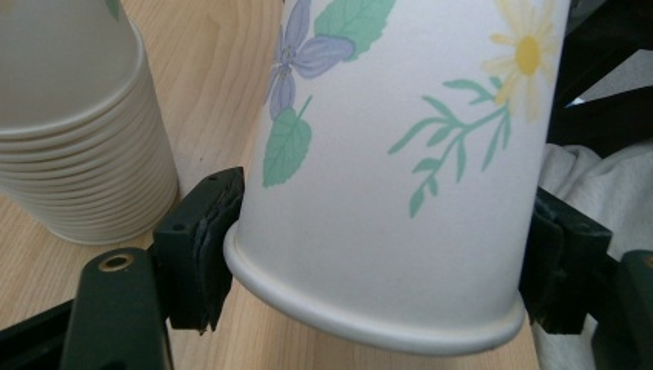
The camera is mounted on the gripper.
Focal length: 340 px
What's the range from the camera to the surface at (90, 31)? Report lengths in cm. Roughly 9.7 centimeters.
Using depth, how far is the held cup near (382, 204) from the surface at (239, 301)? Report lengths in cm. Looks like 14.8 centimeters.
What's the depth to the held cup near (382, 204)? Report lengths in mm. It's 55 millimeters away.
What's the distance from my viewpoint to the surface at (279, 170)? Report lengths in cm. About 6.2 centimeters.
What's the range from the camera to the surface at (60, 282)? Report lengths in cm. About 16.3 centimeters.
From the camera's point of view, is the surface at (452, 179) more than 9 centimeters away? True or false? False.
